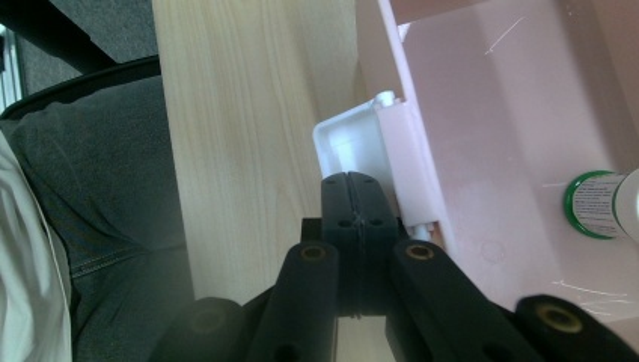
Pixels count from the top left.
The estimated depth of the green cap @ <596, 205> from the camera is 6 in.
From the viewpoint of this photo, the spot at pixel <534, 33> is 8 in away.
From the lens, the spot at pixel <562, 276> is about 8 in away.
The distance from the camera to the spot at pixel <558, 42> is 8 in.
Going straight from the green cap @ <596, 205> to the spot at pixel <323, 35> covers 7 in.
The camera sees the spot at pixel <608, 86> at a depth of 8 in.
